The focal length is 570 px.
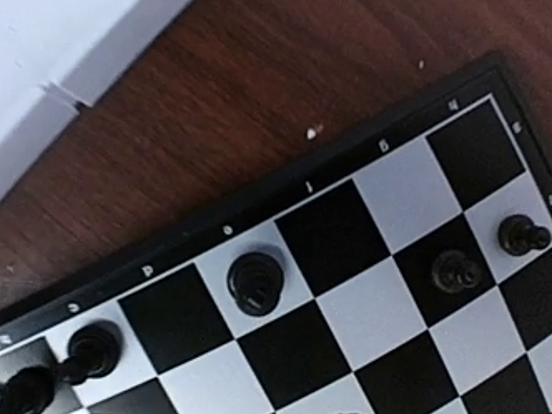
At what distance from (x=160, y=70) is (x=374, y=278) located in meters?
0.113

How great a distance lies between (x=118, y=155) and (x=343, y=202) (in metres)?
0.087

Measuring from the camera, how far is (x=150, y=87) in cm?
21.3

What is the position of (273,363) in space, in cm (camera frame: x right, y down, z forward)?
(0.0, 5.6, 19.9)

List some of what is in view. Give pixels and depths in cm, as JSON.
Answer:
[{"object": "board", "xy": [340, 240], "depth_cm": 20.0}]

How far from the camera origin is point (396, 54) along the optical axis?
21.8cm

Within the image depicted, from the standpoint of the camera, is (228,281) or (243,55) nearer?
(228,281)

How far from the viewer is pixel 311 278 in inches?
7.87

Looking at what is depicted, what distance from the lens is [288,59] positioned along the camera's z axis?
216 millimetres

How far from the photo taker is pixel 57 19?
0.207 meters

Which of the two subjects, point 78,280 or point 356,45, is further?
point 356,45

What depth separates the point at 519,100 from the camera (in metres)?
0.205

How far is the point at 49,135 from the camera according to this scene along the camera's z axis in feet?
0.662

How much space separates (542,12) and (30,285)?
0.247 m

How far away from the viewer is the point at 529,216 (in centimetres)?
20.5

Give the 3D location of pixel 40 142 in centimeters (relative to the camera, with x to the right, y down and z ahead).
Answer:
(-8.9, -2.4, 20.0)

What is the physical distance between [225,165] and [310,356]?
0.257 feet
